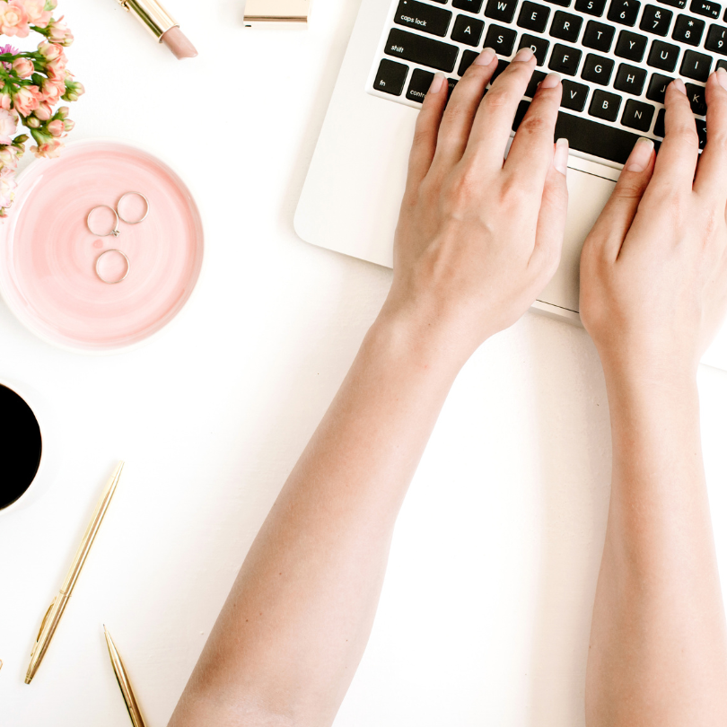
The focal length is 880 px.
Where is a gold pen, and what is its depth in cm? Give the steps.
Position in the image: (71, 578)
Opposite edges: (26, 681), (121, 462)
Apparent span = √((121 - 26)² + (681 - 462)²) = 239 px
Physical span ≈ 13.4 cm
Distance from the camera = focal length · physical span / apparent span = 880 · 13.4 / 239 = 49.3 cm
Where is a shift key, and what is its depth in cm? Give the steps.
Position in the image: (421, 50)
Opposite edges: (387, 40), (455, 59)
Apparent span = √((455 - 387)² + (59 - 40)²) = 71 px
Physical span ≈ 4.1 cm
Distance from the camera = focal length · physical span / apparent span = 880 · 4.1 / 71 = 50.8 cm
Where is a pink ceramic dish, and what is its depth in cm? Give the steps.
Position in the image: (72, 251)
Opposite edges: (37, 335), (159, 158)
Apparent span = √((159 - 37)² + (335 - 158)²) = 215 px
Physical span ≈ 12.2 cm
Distance from the camera = focal length · physical span / apparent span = 880 · 12.2 / 215 = 49.9 cm
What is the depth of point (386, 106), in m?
0.507
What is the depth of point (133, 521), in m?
0.500
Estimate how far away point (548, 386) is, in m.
0.514
